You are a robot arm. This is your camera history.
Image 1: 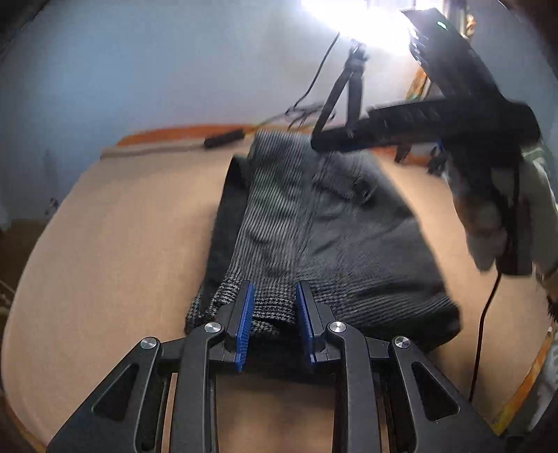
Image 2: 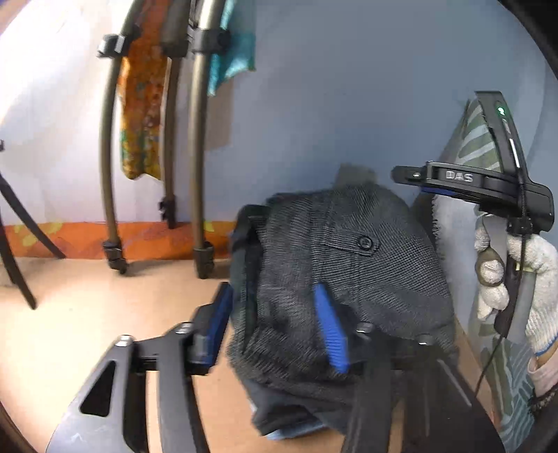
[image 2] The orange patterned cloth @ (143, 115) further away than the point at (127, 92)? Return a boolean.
true
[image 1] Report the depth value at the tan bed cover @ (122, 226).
20.3 cm or so.
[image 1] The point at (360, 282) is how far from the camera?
Close to 12.3 cm.
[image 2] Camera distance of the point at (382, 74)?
23.9 cm or so.
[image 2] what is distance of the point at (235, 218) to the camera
Roughly 35.9 cm.
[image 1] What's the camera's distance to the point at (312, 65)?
The depth is 34.2 cm.
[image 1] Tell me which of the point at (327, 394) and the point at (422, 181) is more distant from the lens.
The point at (422, 181), I'd say.
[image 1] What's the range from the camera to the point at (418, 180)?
Somewhere near 36.4 cm.
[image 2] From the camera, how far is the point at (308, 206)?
The point at (308, 206) sits about 23.5 cm away.
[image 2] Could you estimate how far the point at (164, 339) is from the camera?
Depth: 6.4 cm.
